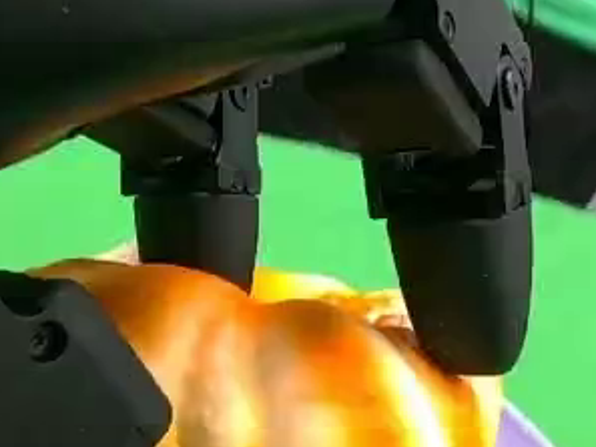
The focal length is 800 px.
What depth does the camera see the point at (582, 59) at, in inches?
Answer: 34.8 in
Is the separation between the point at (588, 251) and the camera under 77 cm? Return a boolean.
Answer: true
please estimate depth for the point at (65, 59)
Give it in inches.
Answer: 2.6 in
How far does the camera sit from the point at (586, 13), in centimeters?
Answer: 86.2 cm
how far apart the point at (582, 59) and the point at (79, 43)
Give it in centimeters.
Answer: 90.5 cm
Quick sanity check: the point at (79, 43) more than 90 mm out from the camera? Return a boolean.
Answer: false
